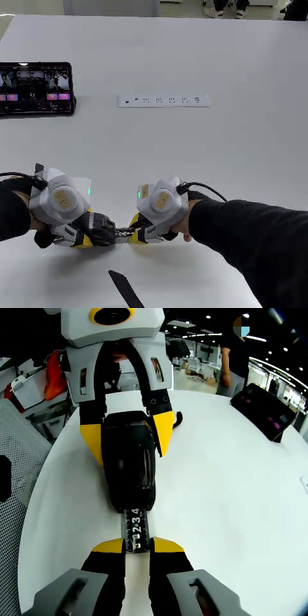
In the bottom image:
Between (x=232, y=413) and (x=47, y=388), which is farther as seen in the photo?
(x=47, y=388)

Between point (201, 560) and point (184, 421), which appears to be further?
point (184, 421)

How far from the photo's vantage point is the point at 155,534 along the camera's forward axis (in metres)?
0.127

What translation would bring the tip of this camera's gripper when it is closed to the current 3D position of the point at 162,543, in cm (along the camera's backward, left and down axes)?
(3.5, -1.8, -1.1)

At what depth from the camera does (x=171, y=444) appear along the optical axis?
22.4 cm

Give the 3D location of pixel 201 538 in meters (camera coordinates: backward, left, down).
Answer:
(-0.124, -0.053, 0.081)

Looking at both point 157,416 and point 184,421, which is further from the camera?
point 184,421

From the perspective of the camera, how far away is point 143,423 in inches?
4.32

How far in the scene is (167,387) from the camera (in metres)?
0.116

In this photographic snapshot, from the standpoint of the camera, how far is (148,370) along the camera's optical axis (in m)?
0.105

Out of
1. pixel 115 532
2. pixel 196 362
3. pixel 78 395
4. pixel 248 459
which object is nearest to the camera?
pixel 78 395

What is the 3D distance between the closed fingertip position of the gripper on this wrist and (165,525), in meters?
0.027

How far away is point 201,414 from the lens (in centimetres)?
31.3

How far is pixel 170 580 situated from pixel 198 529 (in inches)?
3.79

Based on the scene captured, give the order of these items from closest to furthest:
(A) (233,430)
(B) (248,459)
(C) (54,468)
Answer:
(C) (54,468) → (B) (248,459) → (A) (233,430)

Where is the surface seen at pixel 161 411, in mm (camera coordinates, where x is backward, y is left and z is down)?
(-125, -8, -48)

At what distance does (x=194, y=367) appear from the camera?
10.561 feet

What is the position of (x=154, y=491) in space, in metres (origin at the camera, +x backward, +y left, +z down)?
(-0.127, -0.001, 0.028)

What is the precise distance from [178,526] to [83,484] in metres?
0.132

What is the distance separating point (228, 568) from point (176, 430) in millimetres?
238

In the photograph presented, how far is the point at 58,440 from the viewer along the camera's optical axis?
23.3 cm

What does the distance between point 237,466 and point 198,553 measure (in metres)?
0.155

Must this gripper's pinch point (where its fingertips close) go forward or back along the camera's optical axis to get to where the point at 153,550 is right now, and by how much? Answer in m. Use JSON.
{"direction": "back", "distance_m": 0.042}

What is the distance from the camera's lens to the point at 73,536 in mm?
115

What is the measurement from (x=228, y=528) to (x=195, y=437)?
0.167 m

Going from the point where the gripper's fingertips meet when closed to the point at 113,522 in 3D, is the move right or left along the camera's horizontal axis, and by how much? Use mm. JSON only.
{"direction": "left", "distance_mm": 33}

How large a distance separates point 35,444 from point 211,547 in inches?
13.54
